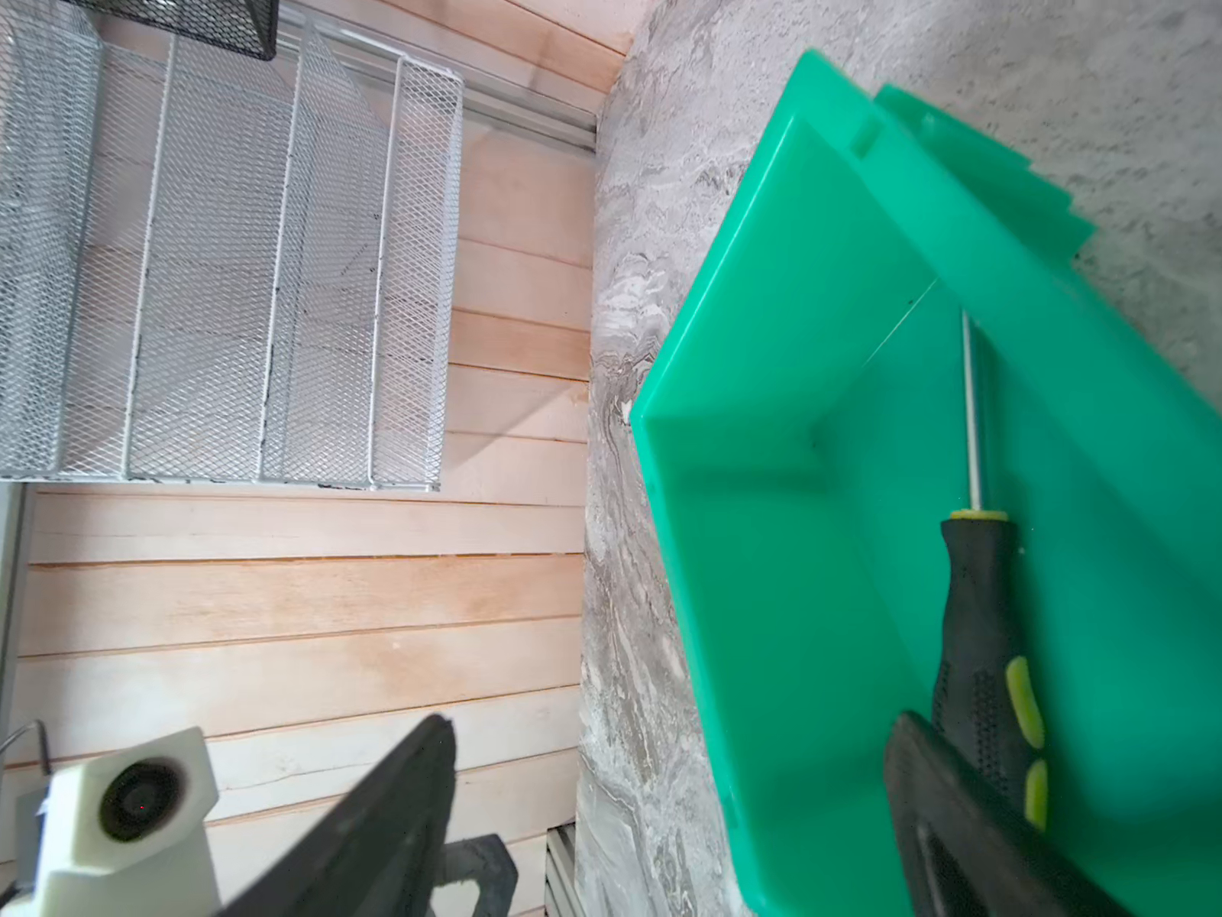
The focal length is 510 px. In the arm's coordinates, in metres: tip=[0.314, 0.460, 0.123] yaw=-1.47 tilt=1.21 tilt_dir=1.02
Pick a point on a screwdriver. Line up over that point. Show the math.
Screwdriver: pixel (977, 627)
Where the gripper would land: (999, 688)
Offset right in the image ≈ -0.005 m
Offset up in the image ≈ 0.014 m
Image right, in the arm's axes = (cos(yaw), sin(yaw)) = (cos(-1.47), sin(-1.47)) = (0.101, -0.995)
Image up, in the arm's axes = (-sin(yaw), cos(yaw)) = (0.995, 0.101)
Move = offset right · image right + offset up · image up = -0.005 · (0.101, -0.995) + 0.014 · (0.995, 0.101) = (0.013, 0.006) m
Target = tip + move = (0.314, 0.460) + (0.013, 0.006) = (0.327, 0.466) m
Distance to move = √(0.013² + 0.006²) = 0.014 m
Lined up already (within 0.02 m)? 0.014 < 0.02, so yes
